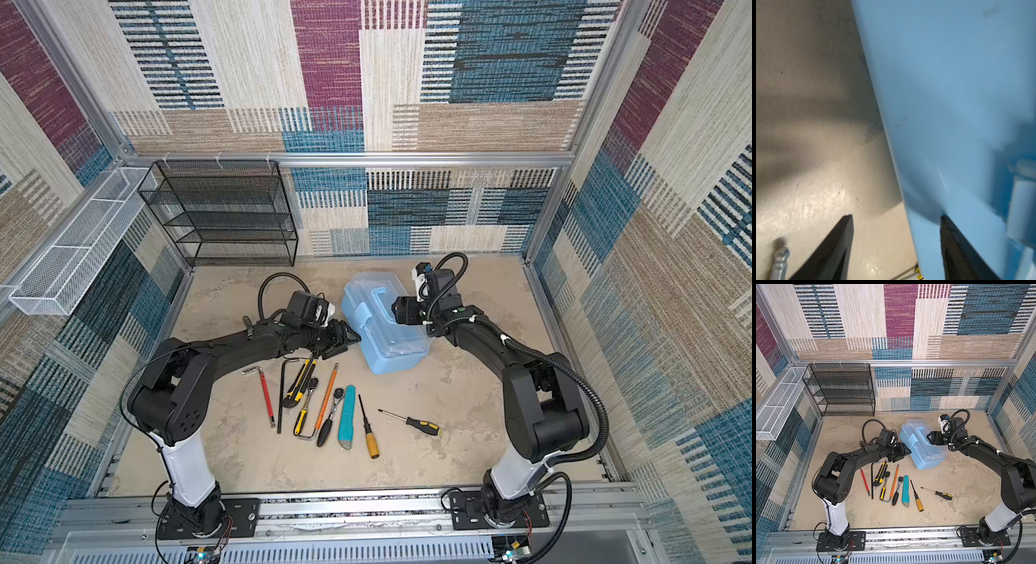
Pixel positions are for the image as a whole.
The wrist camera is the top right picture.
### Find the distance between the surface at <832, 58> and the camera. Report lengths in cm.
around 11.0 cm

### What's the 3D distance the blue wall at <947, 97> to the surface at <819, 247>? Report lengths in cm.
around 8.1 cm

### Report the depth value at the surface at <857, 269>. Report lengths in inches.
around 6.7 in

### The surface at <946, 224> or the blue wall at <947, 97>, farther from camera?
the surface at <946, 224>

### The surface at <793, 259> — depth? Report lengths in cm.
around 11.9 cm

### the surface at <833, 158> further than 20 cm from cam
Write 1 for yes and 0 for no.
0

